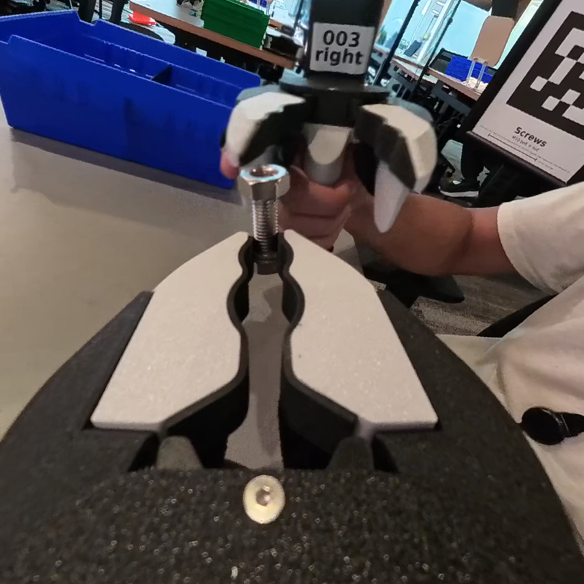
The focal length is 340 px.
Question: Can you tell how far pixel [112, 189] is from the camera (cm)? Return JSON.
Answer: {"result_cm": 34.7}

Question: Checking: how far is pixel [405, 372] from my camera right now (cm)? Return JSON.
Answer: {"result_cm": 7.6}

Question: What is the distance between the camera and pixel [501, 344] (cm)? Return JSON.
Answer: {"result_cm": 43.5}

